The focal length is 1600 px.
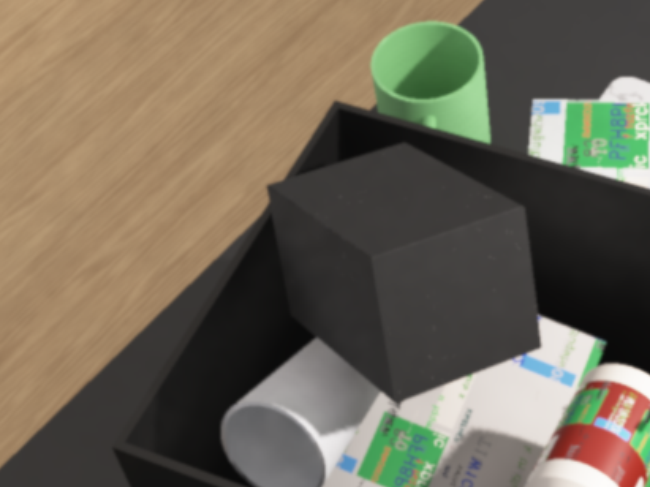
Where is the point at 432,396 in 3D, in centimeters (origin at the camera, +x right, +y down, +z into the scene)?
(7.3, 10.4, 109.0)

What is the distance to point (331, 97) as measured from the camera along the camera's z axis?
8.076 ft

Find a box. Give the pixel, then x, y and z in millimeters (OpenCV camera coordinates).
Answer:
[407,269], at (47, 15, 927)

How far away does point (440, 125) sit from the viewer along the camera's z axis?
128.9 cm

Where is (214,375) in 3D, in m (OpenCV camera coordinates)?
(-0.072, 0.086, 1.062)

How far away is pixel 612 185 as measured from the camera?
104.5cm

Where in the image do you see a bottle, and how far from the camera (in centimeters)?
(592,471), 94.1 centimeters

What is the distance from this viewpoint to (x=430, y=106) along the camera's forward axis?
1.271 meters

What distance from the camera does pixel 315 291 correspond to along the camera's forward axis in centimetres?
102.5

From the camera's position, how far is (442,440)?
1077 mm

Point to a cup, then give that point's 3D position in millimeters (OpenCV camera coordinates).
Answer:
(313, 405), at (-7, 99, 986)

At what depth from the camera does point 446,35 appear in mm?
1326

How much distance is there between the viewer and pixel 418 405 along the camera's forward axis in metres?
1.087
